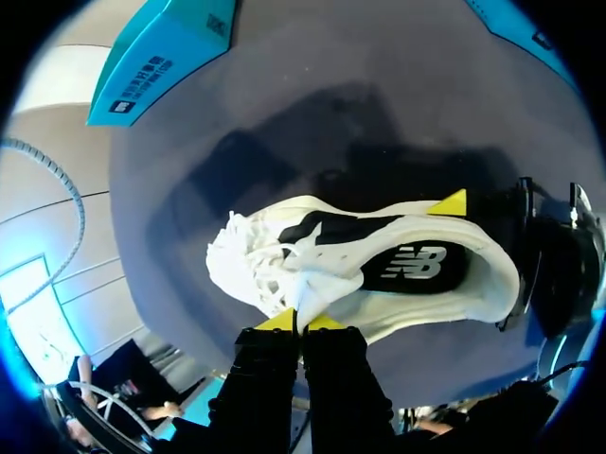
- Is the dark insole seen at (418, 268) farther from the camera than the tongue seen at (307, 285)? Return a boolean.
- true
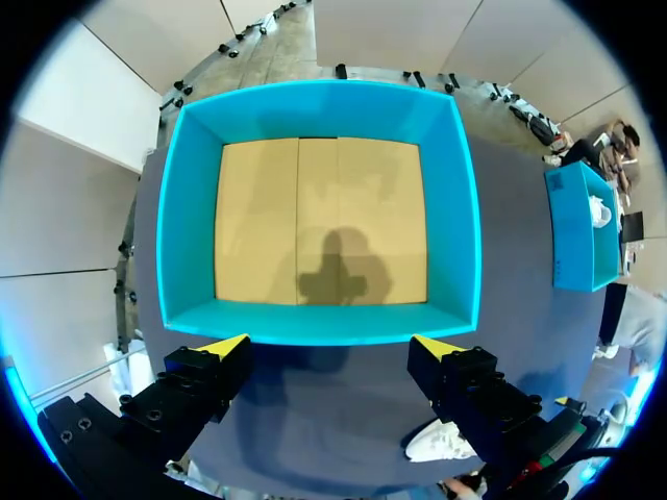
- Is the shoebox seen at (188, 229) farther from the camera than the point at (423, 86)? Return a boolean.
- false
